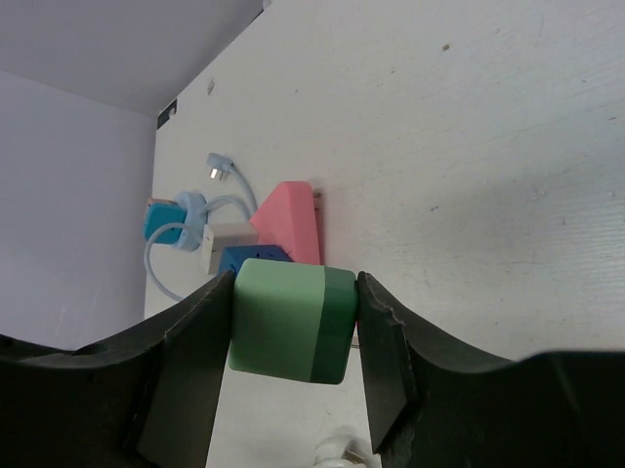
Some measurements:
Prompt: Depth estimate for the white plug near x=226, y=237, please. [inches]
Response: 16.5 in.

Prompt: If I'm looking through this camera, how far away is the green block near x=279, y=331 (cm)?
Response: 13.7 cm.

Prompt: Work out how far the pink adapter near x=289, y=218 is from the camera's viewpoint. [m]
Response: 0.391 m.

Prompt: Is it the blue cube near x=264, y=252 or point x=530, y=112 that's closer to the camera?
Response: Point x=530, y=112.

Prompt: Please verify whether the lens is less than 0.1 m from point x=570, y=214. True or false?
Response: False.

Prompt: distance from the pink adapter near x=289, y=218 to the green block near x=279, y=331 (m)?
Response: 0.260 m.

